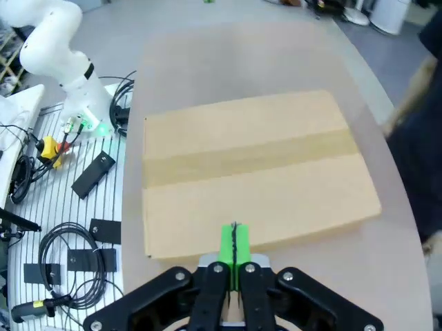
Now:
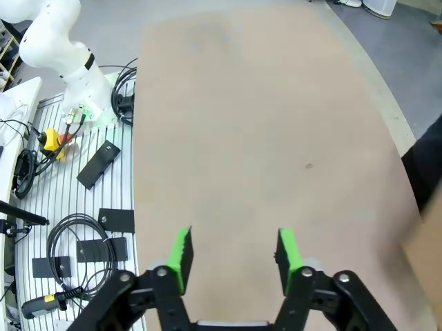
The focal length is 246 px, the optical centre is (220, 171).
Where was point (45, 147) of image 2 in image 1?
[42, 155]
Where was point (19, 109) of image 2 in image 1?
[21, 115]
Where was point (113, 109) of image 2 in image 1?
[111, 121]
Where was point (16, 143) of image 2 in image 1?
[16, 149]
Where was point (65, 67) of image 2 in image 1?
[65, 75]
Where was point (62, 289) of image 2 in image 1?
[51, 296]
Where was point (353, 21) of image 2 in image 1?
[360, 39]
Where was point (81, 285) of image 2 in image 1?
[69, 293]
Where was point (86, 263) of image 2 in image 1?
[76, 271]
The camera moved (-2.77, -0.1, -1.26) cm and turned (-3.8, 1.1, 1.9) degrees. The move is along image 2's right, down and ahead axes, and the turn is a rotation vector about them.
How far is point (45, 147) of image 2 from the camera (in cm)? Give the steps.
Same point in image 1: (42, 155)
Lens distortion: too large to triangulate
Depth ≈ 61.3 cm
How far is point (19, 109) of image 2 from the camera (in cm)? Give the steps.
Same point in image 1: (21, 115)
Lens distortion: too large to triangulate
Depth ≈ 71.1 cm
